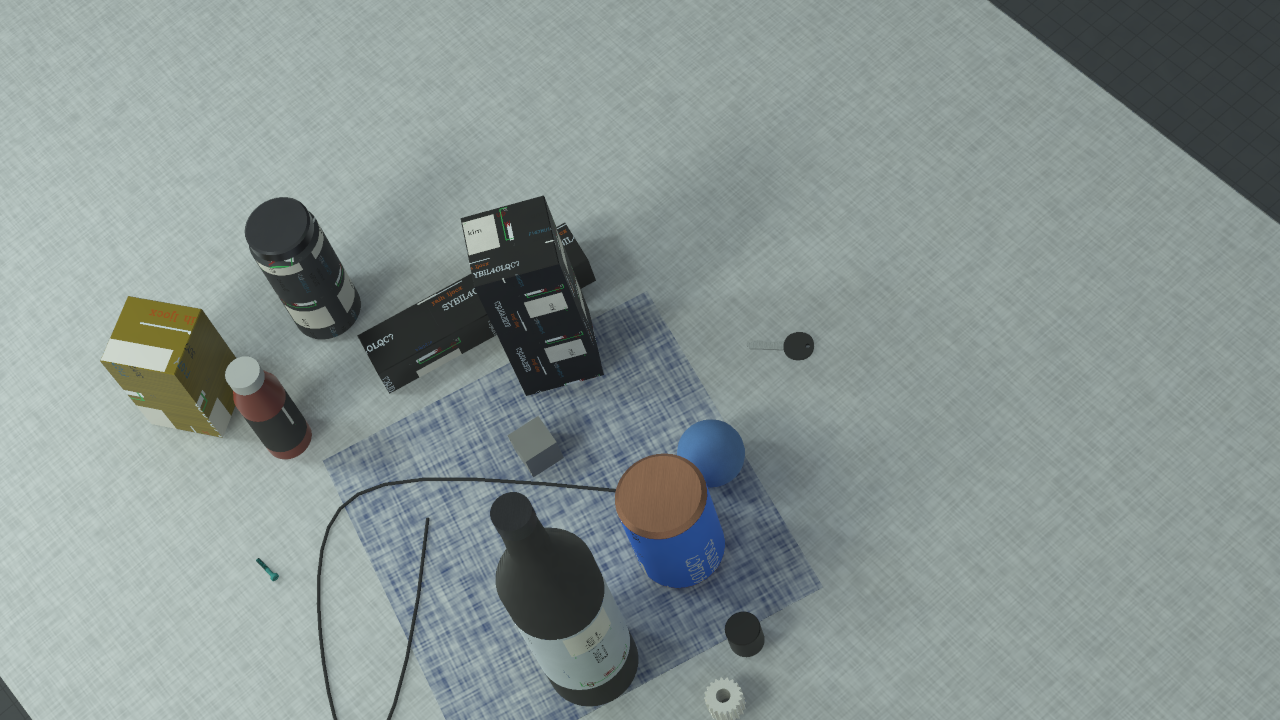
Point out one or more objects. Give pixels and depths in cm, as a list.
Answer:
- ball (713, 450): 182.0 cm
- key (789, 346): 191.2 cm

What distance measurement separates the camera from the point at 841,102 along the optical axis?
6.643 ft

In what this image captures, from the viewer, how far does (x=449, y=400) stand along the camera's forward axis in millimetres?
1948

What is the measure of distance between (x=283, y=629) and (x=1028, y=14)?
5.565 feet

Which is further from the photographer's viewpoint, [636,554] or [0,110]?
[0,110]

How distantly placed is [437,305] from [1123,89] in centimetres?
143.6

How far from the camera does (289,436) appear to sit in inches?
75.53

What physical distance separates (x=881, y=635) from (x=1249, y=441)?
339 mm

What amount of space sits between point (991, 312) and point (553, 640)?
502 mm

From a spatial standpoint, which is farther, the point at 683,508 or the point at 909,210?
the point at 909,210

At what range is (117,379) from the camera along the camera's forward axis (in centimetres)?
191.2

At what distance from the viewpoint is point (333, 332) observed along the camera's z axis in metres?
1.986

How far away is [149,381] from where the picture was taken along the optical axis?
1.894m

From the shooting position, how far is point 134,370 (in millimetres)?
1881

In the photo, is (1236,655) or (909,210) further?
(909,210)

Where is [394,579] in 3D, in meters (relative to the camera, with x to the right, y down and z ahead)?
(-0.207, 0.185, 1.875)

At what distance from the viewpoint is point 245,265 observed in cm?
205.4

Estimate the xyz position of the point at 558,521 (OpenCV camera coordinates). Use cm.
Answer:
(-6.9, 13.6, 187.4)
